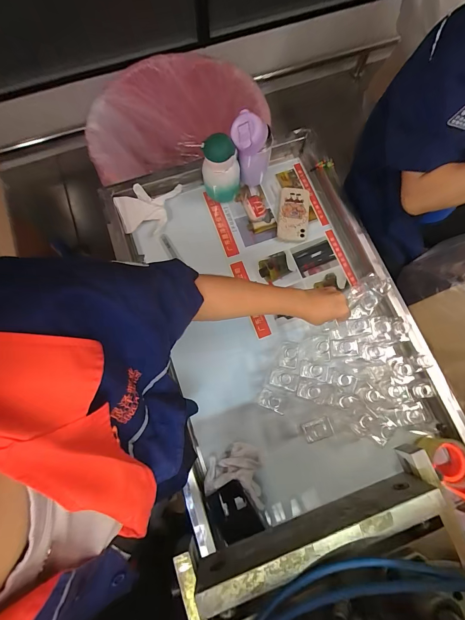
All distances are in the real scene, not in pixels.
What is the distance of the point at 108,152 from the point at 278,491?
3.608ft

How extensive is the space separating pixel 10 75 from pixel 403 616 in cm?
179.2

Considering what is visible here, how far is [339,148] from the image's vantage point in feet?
5.596

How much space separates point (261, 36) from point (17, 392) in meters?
1.957

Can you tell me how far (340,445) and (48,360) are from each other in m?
0.636

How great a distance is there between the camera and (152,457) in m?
0.302

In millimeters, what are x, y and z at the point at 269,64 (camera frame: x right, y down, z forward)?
(197, -1309, 1582)

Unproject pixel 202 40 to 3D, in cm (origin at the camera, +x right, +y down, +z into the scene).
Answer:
(-17.1, -155.0, 171.1)

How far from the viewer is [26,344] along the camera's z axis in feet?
0.648

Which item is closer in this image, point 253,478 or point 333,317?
point 333,317

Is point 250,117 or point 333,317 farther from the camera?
point 250,117

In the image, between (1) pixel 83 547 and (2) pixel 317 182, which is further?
(2) pixel 317 182

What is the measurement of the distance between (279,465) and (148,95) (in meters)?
1.357

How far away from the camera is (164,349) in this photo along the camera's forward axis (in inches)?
12.72

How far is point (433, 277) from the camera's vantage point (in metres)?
0.701

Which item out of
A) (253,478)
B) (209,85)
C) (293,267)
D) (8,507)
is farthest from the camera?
(209,85)

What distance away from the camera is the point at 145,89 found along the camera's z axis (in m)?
1.141

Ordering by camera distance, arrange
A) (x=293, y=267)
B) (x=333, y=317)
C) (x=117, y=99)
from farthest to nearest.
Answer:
(x=117, y=99)
(x=293, y=267)
(x=333, y=317)

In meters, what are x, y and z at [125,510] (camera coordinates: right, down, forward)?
(-0.090, 0.168, 0.250)

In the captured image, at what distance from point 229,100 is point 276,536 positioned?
4.590 ft

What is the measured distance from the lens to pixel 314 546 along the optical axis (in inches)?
12.63

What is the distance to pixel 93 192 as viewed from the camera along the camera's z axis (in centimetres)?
162.8

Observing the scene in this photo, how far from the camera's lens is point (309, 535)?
333 mm
